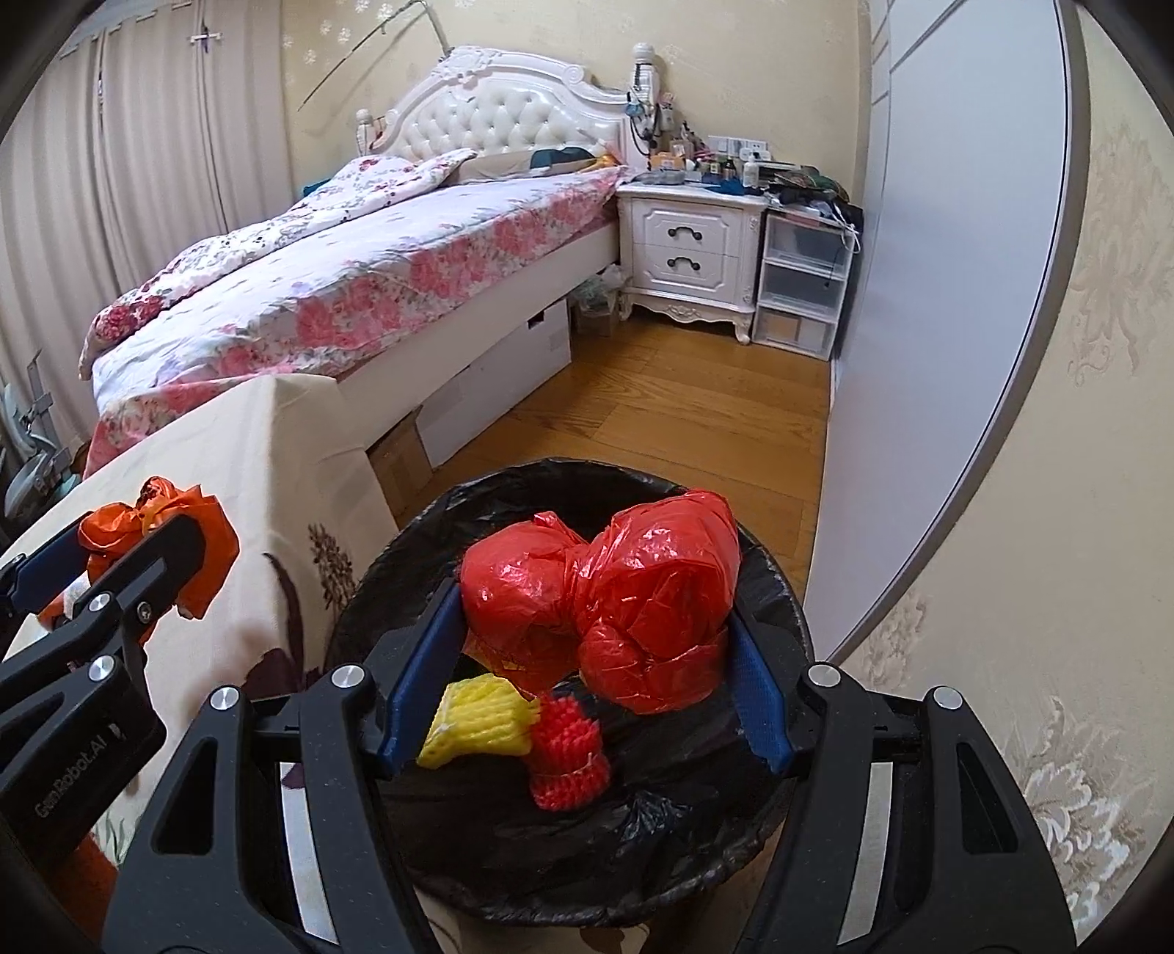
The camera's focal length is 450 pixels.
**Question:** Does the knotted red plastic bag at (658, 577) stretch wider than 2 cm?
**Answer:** yes

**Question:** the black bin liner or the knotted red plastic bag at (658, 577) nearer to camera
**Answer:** The knotted red plastic bag is the nearer one.

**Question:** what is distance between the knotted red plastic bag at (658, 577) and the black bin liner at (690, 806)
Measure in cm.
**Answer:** Looks like 21.1 cm.

